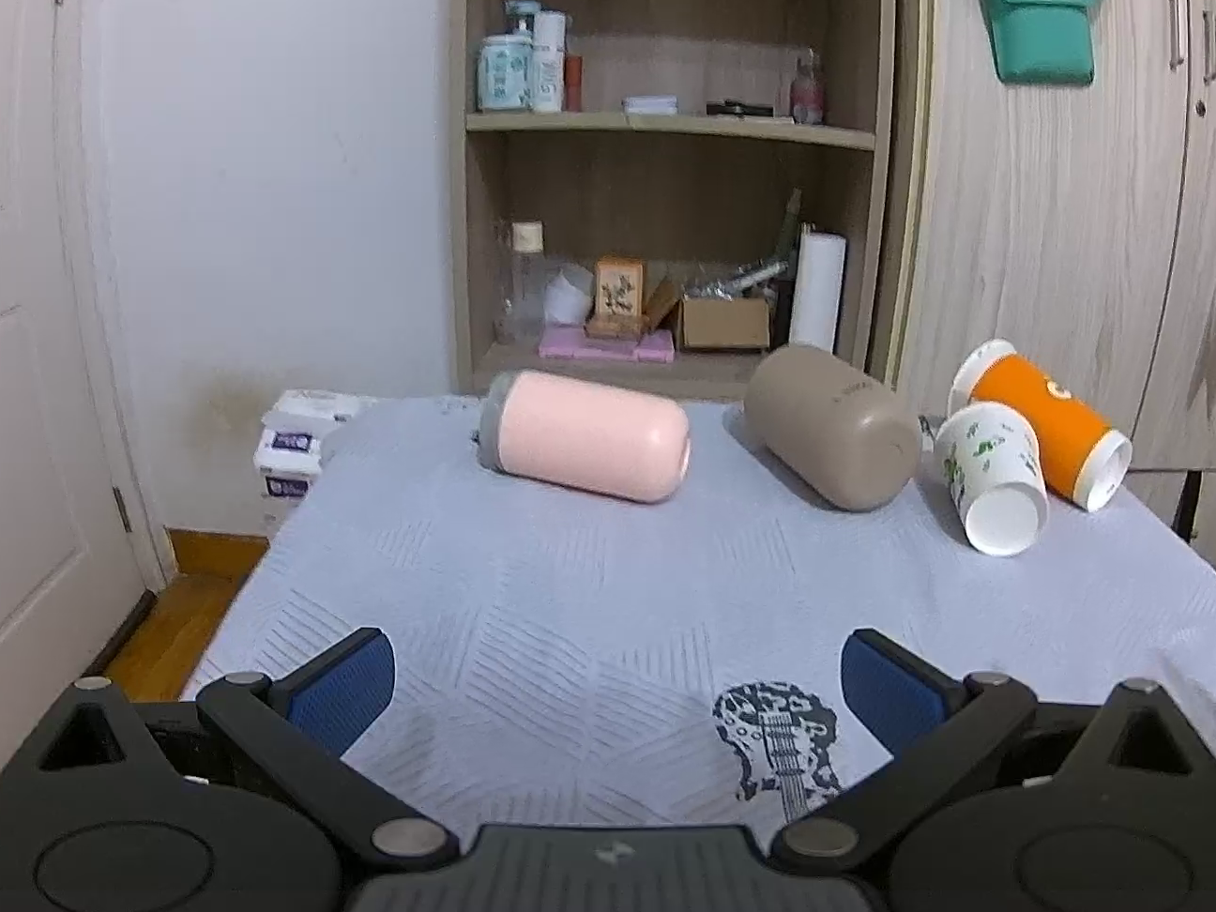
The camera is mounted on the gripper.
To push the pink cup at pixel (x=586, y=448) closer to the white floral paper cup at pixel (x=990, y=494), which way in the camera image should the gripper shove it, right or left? Right.
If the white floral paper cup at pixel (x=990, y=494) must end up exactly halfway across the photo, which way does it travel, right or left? Left.
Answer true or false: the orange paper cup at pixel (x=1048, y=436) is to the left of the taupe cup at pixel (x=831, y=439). False.
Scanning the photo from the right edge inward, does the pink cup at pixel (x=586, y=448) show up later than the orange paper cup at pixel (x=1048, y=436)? Yes.
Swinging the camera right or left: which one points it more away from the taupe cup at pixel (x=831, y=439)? Left.
